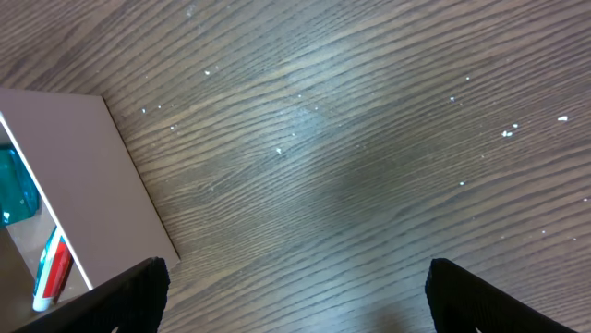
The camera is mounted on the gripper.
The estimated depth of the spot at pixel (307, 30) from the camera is 26.1 centimetres.
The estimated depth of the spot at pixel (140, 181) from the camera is 30.5 centimetres.
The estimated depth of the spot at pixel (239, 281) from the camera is 31.1 centimetres.
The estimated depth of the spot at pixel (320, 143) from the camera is 27.5 centimetres.
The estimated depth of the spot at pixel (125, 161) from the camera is 29.4 centimetres.
